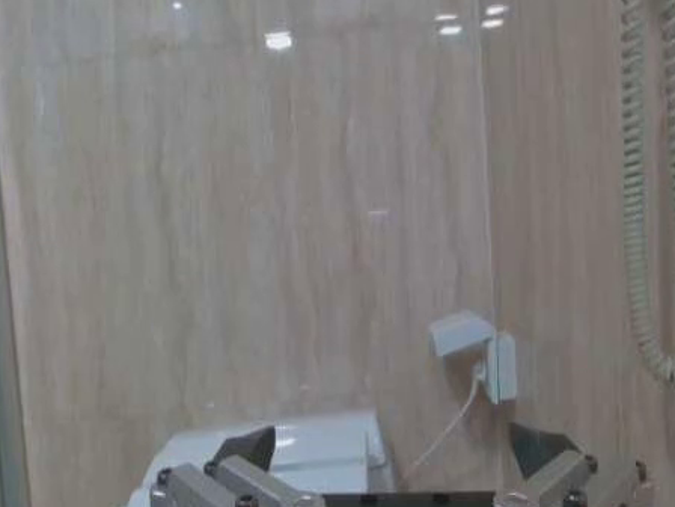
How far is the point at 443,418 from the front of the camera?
1038 millimetres

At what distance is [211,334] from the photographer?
1.084 meters

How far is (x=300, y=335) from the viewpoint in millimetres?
1073

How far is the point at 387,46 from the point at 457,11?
167 millimetres

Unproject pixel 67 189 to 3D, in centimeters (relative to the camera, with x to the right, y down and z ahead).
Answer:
(-59.2, -10.4, 111.5)

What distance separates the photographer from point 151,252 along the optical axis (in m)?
1.099

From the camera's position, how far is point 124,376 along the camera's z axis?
1.089m

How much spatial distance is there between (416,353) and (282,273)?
1.056 ft

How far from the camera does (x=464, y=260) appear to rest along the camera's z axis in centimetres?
105.9

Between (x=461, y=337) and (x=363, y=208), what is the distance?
0.305m

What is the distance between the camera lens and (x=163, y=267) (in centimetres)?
109.6

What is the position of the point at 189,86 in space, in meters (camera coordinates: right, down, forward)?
(-0.325, -0.272, 1.107)

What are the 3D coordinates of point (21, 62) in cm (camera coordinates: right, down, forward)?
(-68.5, -30.8, 112.2)

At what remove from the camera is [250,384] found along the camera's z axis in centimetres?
107.4

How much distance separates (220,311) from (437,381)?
0.489 m

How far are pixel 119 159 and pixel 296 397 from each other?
1.799 ft

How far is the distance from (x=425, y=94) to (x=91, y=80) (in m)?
0.731

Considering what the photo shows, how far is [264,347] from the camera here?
1.077 meters
